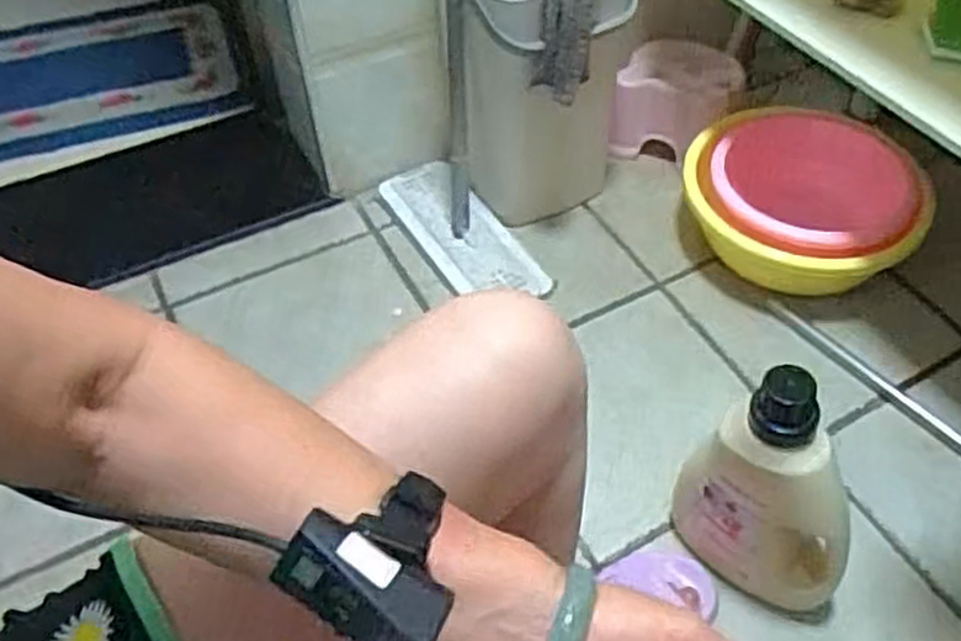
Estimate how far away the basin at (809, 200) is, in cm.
122.5
